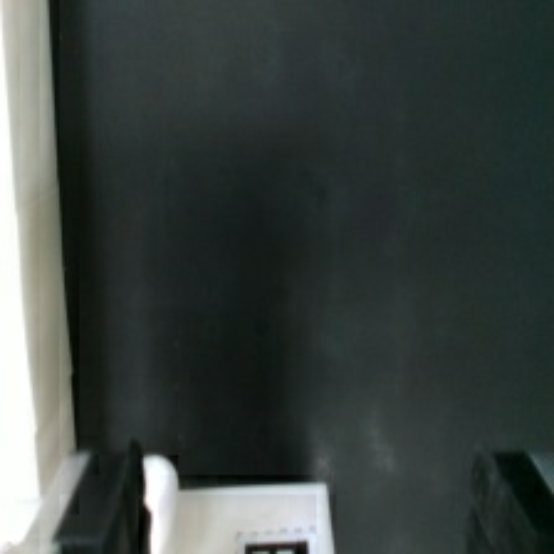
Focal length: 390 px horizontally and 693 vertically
Looking at pixel [396, 322] and the marker board near [248, 515], what sits nearer the lens is the marker board near [248, 515].
The range from the camera to the white strip near [25, 248] is 14.9 cm.
From the lens, pixel [325, 102] is about 16.5 cm away.
